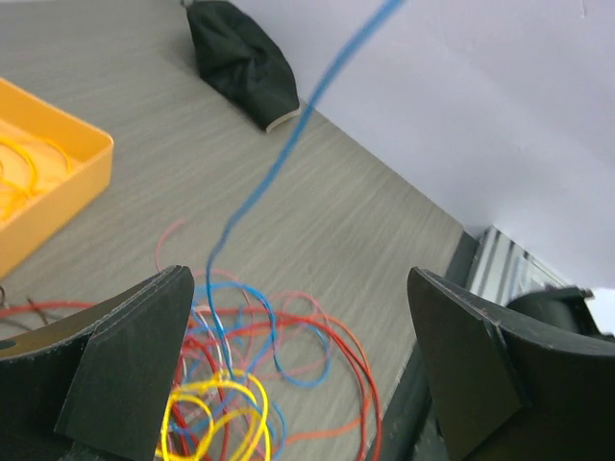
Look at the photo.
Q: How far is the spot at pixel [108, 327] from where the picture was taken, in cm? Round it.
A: 9 cm.
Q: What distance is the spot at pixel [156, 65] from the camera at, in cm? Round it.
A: 55 cm.
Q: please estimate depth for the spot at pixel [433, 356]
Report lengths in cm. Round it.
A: 12 cm.
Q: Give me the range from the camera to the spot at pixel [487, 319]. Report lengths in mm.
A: 91 mm.
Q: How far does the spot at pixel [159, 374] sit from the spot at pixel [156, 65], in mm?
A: 556 mm.
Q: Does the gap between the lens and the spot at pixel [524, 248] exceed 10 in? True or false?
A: True.
